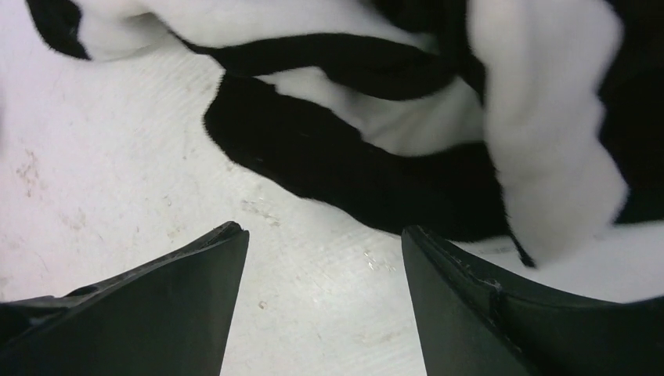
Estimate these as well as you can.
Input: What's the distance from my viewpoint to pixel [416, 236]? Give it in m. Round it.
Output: Looks like 0.13 m.
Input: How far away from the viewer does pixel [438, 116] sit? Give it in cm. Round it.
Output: Looks like 18 cm.
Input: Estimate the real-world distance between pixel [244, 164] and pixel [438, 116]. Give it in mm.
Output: Somewhere around 103 mm.
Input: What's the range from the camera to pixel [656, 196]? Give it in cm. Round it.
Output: 15 cm or so.
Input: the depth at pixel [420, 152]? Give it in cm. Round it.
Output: Close to 18 cm.
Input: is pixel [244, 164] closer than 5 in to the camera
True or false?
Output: False.
